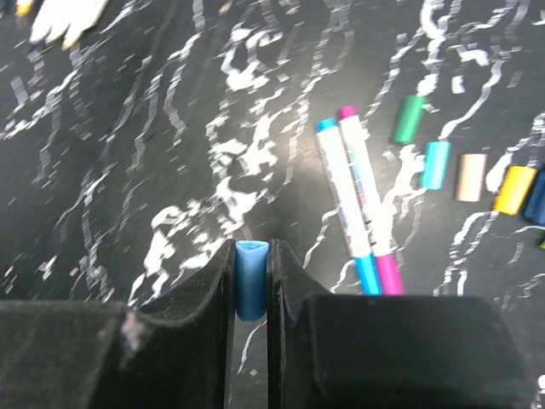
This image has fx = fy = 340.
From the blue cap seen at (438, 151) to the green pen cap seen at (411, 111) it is 3 centimeters.
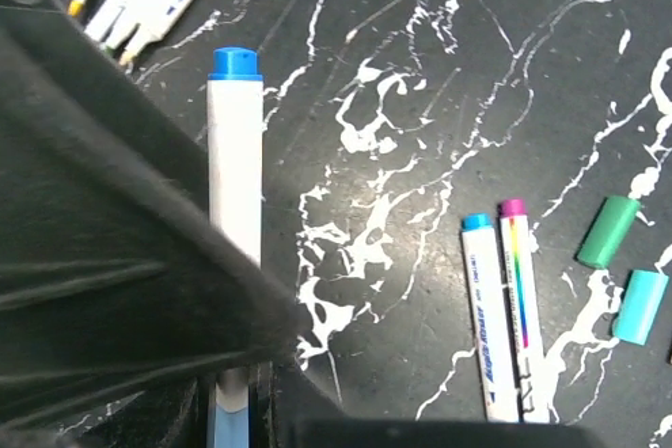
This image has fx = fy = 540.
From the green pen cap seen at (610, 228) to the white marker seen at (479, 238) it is 5 centimeters.
